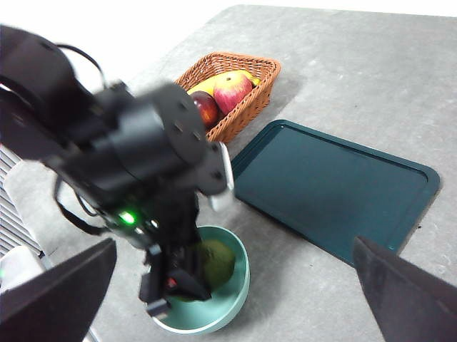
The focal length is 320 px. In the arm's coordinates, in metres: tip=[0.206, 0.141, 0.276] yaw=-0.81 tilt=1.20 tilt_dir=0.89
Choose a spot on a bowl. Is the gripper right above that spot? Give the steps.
Bowl: pixel (196, 317)
Spot straight below the gripper: below the image
Gap right in the image ≈ -0.122 m
Gap up in the image ≈ 0.079 m
Image right, in the arm's axes = (cos(yaw), sin(yaw)) = (cos(-0.81), sin(-0.81)) = (0.689, -0.724)
Image up, in the arm's axes = (-sin(yaw), cos(yaw)) = (0.724, 0.689)
Move = gap right × image right + gap up × image up = -0.122 × (0.689, -0.724) + 0.079 × (0.724, 0.689) = (-0.027, 0.143) m
Goal = tip + move = (0.206, 0.141) + (-0.027, 0.143) = (0.179, 0.284) m
Length of the move = √((-0.027)² + 0.143²) = 0.146 m
Lined up (within 0.02 m)? 0.146 ≥ 0.02, so no
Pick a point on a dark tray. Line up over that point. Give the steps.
Dark tray: pixel (333, 189)
Spot straight below the gripper: below the image
Gap right in the image ≈ 0.060 m
Gap up in the image ≈ 0.224 m
Image right, in the arm's axes = (cos(yaw), sin(yaw)) = (cos(-0.81), sin(-0.81)) = (0.689, -0.724)
Image up, in the arm's axes = (-sin(yaw), cos(yaw)) = (0.724, 0.689)
Move = gap right × image right + gap up × image up = 0.060 × (0.689, -0.724) + 0.224 × (0.724, 0.689) = (0.204, 0.111) m
Goal = tip + move = (0.206, 0.141) + (0.204, 0.111) = (0.410, 0.252) m
Length of the move = √(0.204² + 0.111²) = 0.232 m
Lined up before moving (within 0.02 m)? 0.232 ≥ 0.02, so no
